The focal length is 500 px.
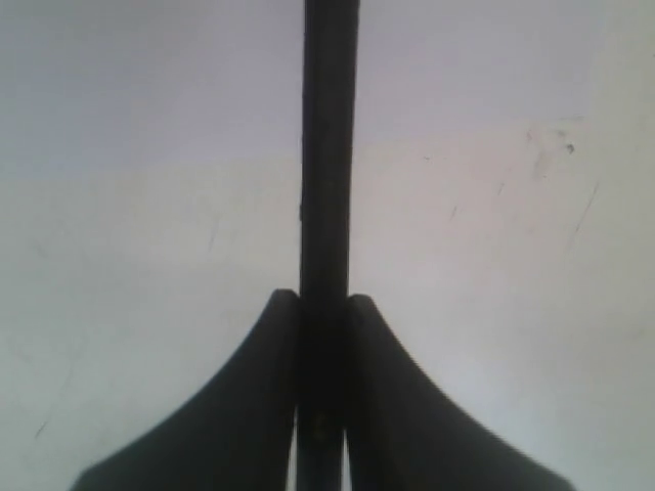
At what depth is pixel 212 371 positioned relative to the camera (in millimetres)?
199

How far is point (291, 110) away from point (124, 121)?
2.10 inches

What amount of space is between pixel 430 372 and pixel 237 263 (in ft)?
0.320

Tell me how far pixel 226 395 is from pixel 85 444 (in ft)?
0.529

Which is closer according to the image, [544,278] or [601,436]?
[544,278]

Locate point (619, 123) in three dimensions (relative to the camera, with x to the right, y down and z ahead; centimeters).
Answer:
(11.1, -3.7, 19.3)

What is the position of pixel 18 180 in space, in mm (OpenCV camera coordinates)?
(-98, -13, 163)

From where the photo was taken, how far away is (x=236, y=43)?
16.0cm

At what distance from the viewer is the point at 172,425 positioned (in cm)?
6.6

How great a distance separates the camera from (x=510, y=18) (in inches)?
6.78

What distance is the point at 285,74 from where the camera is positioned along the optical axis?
0.166 m

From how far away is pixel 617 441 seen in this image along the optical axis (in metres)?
0.253

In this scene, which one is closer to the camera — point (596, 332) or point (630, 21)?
point (630, 21)

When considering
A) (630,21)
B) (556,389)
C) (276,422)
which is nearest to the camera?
(276,422)

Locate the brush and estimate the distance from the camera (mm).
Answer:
(328, 152), 102 mm

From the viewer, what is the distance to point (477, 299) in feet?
0.687

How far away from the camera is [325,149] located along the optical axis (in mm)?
102

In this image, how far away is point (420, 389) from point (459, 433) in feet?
0.039
